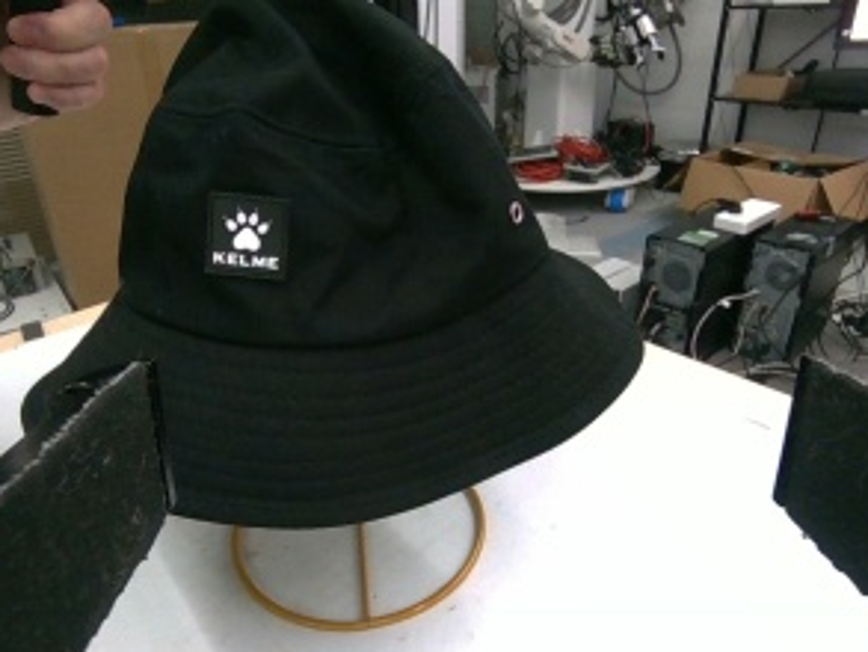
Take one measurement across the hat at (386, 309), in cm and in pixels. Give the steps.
Actual span ≈ 21.5 cm
Opposite edges: (128, 195), (605, 406)
Span in pixels = √((605 - 128)² + (406 - 195)²) = 522 px
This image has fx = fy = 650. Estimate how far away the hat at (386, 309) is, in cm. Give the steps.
Distance = focal length · actual span / span in pixels = 650 · 21.5 / 522 = 26.8 cm
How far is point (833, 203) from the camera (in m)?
2.244
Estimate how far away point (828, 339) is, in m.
1.806
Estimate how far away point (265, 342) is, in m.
0.251
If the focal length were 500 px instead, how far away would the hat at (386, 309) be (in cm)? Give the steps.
Distance = focal length · actual span / span in pixels = 500 · 21.5 / 522 = 20.6 cm
